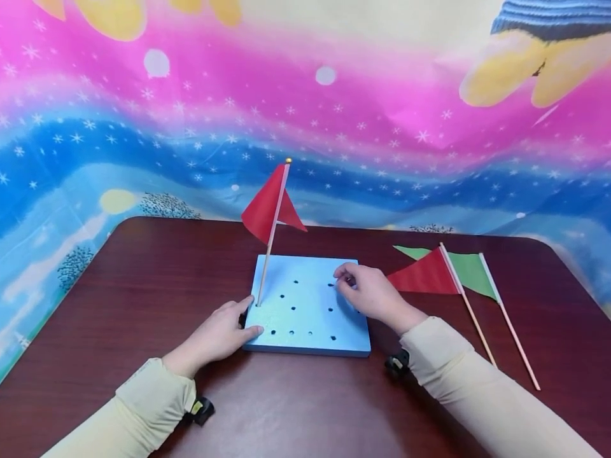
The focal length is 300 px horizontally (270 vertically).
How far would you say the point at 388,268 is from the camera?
0.643 meters

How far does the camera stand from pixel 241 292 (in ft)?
1.849

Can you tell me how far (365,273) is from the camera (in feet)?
1.526

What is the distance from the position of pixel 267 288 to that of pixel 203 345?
0.570 ft

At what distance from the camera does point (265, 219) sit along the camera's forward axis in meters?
0.414

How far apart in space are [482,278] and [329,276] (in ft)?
1.039

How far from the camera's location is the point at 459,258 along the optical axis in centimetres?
66.0

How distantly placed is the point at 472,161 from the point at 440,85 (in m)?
0.168

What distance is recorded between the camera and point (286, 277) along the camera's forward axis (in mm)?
559

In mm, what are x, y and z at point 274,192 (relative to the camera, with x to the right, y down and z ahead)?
(-42, -55, 401)

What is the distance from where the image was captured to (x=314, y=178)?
60.9 centimetres

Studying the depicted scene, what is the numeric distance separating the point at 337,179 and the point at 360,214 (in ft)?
0.382

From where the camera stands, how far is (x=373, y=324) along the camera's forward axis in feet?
1.655

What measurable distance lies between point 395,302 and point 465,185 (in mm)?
359

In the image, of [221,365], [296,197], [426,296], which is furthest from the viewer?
[296,197]

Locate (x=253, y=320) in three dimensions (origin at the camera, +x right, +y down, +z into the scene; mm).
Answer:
(-86, 167, 487)

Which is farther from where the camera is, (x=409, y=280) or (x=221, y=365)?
(x=409, y=280)

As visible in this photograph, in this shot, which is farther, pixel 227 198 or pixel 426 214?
pixel 426 214

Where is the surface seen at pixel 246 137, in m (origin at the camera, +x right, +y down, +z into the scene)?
(-0.111, -0.191, 0.555)

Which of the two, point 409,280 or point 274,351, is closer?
point 274,351

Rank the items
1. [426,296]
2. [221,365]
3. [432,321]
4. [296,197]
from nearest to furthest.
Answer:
[432,321] → [221,365] → [426,296] → [296,197]

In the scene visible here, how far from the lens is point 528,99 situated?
423 millimetres

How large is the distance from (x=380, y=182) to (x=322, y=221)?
0.184 metres
